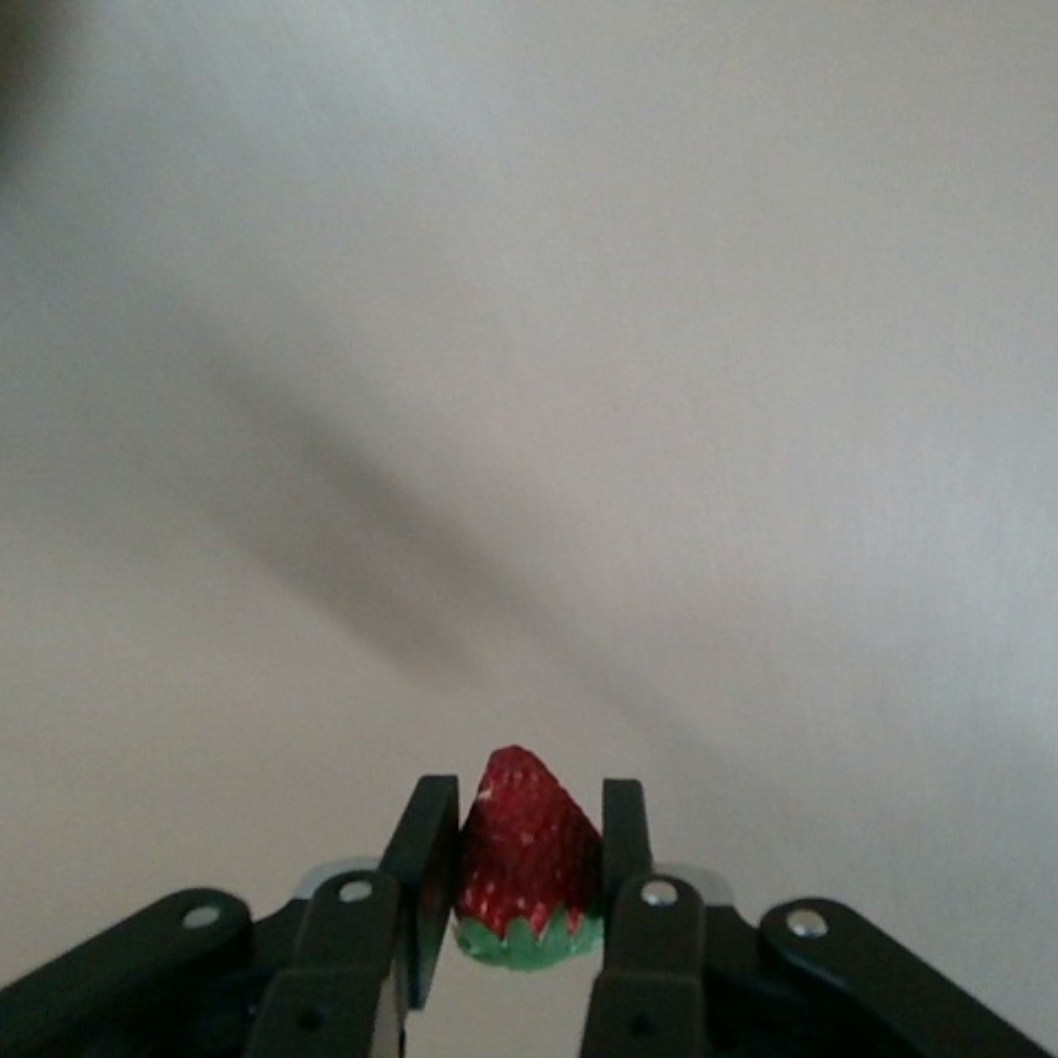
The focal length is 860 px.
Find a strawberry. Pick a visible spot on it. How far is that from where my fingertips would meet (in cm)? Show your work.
Where the fingertips would meet: at (528, 861), depth: about 16.4 cm
Strawberry: at (527, 871), depth: about 13.9 cm
Ahead = object depth - fingertip depth = 13.9 - 16.4 = -2.5 cm
Right of the fingertips: about 0.2 cm
Down from the fingertips: about -0.8 cm
Straight-line distance = sqrt(ahead^2 + right^2 + down^2) = sqrt((-2.5)^2 + 0.2^2 + (-0.8)^2) = 2.6 cm
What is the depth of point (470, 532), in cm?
24.0
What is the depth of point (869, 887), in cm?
26.1
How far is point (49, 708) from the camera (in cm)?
25.4
